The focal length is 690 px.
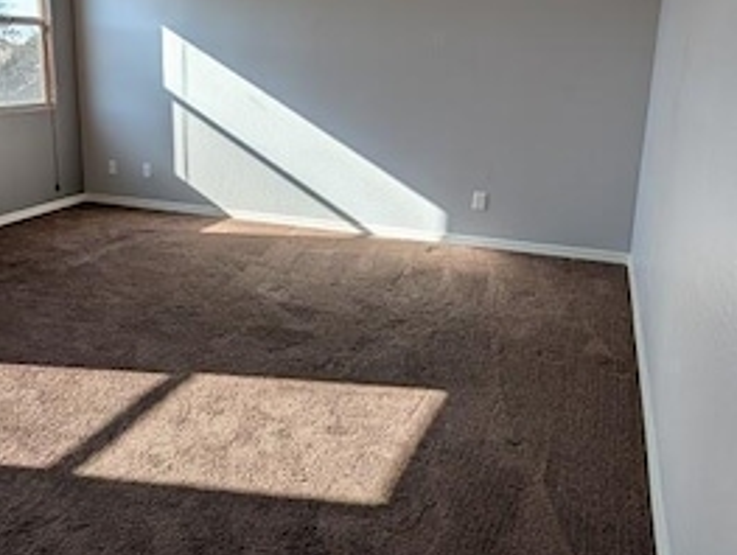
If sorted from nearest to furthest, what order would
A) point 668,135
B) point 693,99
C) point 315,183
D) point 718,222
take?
point 718,222, point 693,99, point 668,135, point 315,183

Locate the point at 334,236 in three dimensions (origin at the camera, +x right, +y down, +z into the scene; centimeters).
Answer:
(-30, -33, 512)

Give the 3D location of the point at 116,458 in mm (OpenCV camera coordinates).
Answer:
(-880, 604, 2344)

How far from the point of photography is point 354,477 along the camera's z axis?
2.37 meters

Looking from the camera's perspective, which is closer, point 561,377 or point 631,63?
point 561,377

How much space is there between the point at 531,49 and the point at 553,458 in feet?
9.44

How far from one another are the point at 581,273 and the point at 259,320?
2113mm

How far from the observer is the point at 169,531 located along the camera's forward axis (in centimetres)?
204

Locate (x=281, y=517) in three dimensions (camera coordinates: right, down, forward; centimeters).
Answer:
(-29, 70, 215)

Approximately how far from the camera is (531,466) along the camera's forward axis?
2509mm

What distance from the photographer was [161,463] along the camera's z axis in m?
2.34

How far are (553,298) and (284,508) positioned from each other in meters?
2.36

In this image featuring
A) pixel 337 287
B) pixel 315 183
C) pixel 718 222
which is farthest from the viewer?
pixel 315 183

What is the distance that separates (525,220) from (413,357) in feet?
6.46

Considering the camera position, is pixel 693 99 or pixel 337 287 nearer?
pixel 693 99

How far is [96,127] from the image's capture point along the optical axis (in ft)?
18.6

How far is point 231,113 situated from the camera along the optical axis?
5225 mm

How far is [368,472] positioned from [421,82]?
3109mm

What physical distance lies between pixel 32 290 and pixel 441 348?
2315 millimetres

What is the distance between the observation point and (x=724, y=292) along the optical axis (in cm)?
164

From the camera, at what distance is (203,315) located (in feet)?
11.8

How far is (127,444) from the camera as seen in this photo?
2.43 m

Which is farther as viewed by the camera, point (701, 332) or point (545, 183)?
point (545, 183)
